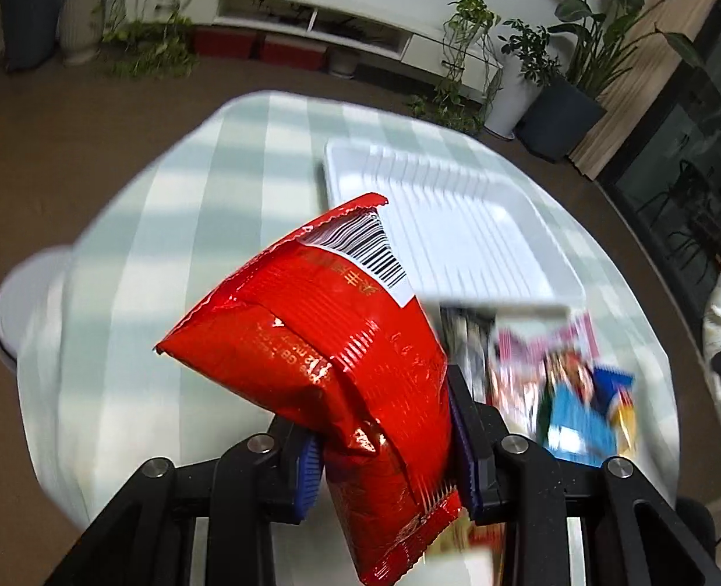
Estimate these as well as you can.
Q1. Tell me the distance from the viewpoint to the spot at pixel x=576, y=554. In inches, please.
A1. Roughly 7.4 inches from the viewpoint.

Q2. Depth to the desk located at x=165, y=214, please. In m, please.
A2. That's 0.271 meters.

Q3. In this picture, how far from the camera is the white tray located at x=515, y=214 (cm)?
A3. I'd say 44.6 centimeters.

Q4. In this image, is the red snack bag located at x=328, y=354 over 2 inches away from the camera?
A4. Yep.

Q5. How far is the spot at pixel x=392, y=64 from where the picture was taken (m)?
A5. About 1.778 meters from the camera.

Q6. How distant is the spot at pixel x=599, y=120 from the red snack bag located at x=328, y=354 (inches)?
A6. Around 107.9 inches, point to point.

